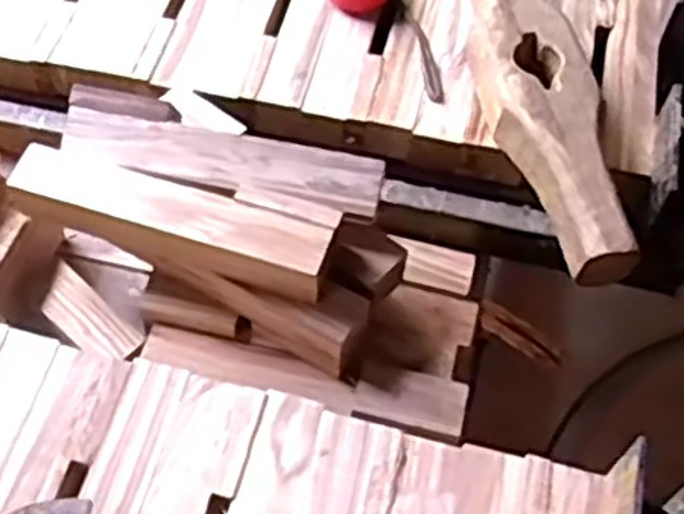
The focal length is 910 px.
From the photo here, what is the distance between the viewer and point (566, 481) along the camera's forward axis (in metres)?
0.621

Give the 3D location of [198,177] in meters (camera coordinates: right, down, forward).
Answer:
(-0.110, -0.061, 0.685)

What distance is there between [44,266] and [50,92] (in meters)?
0.181

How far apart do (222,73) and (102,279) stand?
0.213m

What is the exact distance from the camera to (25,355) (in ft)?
2.104

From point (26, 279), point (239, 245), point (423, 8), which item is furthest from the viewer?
point (423, 8)

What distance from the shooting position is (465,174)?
2.667ft

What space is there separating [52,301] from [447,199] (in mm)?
346

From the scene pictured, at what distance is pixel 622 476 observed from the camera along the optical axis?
0.602 metres

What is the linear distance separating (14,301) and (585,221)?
45.0 centimetres

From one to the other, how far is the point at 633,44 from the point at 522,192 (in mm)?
186

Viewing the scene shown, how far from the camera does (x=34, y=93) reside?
828mm

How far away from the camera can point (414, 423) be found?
67.3 centimetres

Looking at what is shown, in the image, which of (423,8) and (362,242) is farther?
(423,8)

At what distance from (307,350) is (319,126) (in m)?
0.214

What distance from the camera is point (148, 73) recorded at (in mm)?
808

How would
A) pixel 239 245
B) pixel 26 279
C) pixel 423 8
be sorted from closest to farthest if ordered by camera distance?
pixel 239 245 → pixel 26 279 → pixel 423 8

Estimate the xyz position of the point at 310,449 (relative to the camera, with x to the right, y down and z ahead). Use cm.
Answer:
(-2.2, 13.2, 62.3)

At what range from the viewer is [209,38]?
83.2 centimetres

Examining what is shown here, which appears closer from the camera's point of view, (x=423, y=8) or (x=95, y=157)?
(x=95, y=157)

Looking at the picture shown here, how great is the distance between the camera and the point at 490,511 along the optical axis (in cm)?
61.1

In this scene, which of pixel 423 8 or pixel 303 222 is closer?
pixel 303 222

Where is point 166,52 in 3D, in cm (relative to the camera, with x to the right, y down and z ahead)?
(-16.0, -18.6, 82.1)
